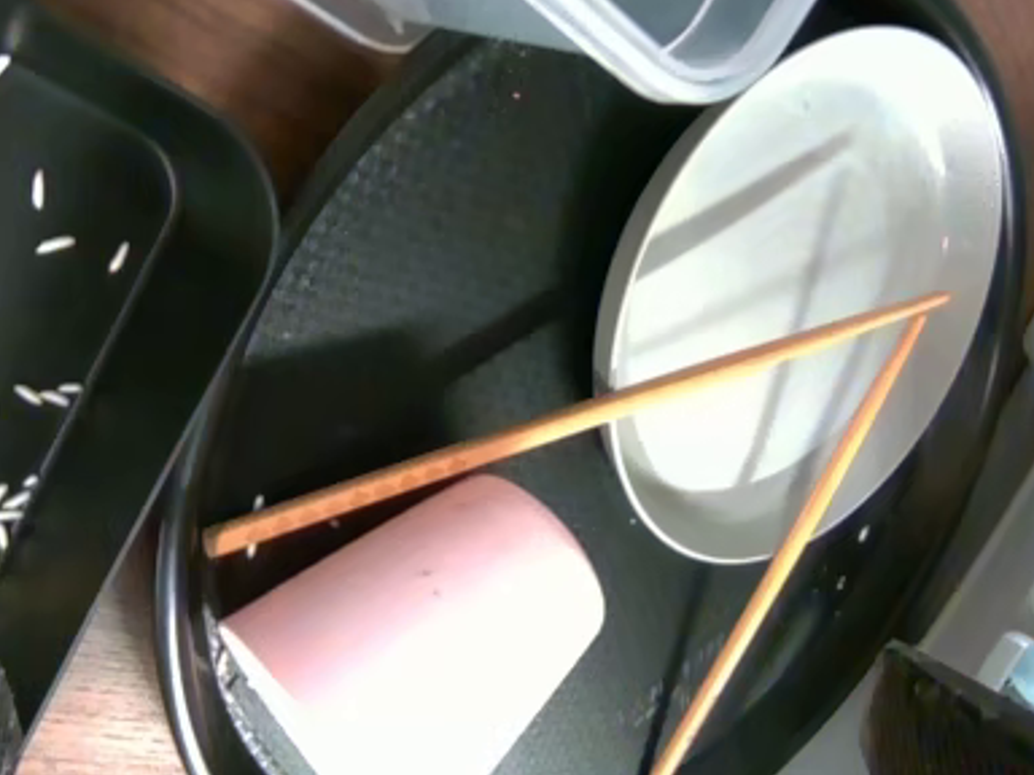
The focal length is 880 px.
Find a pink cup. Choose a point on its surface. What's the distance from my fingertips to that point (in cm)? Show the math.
Where the fingertips would meet: at (437, 700), depth ~ 9.5 cm
Pink cup: at (405, 652), depth ~ 20.4 cm
Ahead = object depth - fingertip depth = 20.4 - 9.5 = 10.9 cm
Right of the fingertips ~ -0.9 cm
Down from the fingertips ~ 2.7 cm
Total distance = sqrt(ahead**2 + right**2 + down**2) = sqrt(10.9**2 + (-0.9)**2 + 2.7**2) = 11.3 cm
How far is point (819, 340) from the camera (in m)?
0.30
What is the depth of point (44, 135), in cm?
18.0
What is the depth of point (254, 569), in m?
0.24
